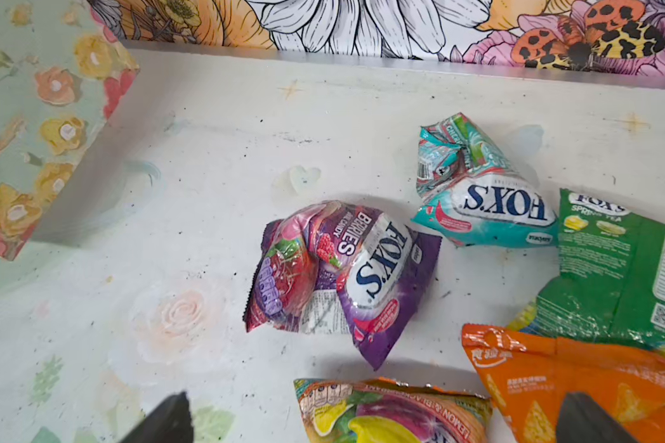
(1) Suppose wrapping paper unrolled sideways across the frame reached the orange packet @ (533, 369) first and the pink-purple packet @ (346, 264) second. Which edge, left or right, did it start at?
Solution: Right.
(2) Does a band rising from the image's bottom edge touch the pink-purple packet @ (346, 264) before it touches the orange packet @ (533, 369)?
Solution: No.
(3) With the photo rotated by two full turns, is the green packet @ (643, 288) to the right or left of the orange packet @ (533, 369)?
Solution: Right.
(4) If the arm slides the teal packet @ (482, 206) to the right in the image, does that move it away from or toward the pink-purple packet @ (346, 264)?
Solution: Away from.
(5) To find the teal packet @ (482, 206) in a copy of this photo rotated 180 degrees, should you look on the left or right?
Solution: Left.
